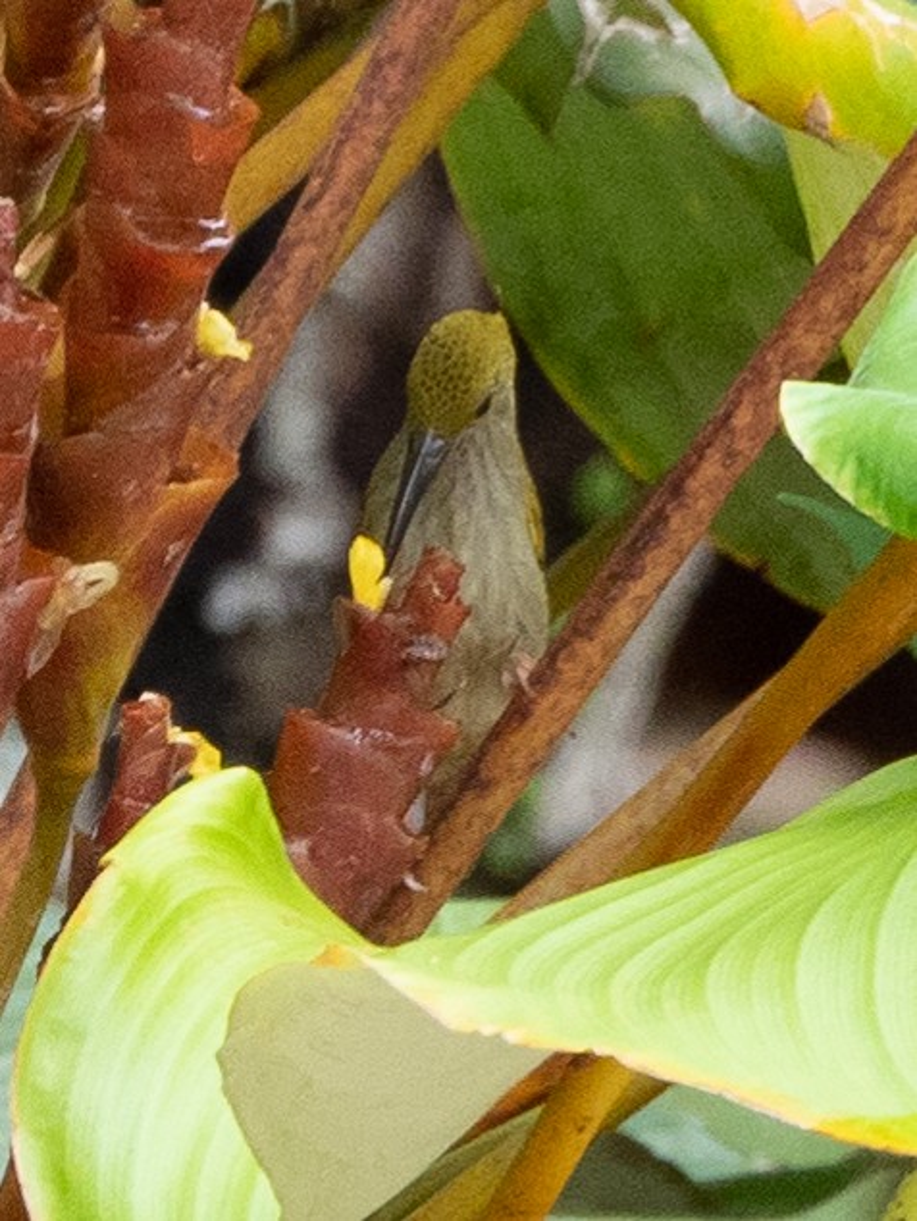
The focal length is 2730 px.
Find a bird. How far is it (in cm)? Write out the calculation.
Location: (467, 519)
Endpoints: (447, 807), (455, 314)
Apparent size = sqrt((455 - 447)^2 + (807 - 314)^2) = 493 px
Physical size: about 11.3 cm
Depth = focal length * physical size / apparent size = 2730 * 11.3 / 493 = 62.6 cm
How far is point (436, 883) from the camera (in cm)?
35.8
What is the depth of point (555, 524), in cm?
68.0
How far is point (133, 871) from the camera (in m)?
0.308
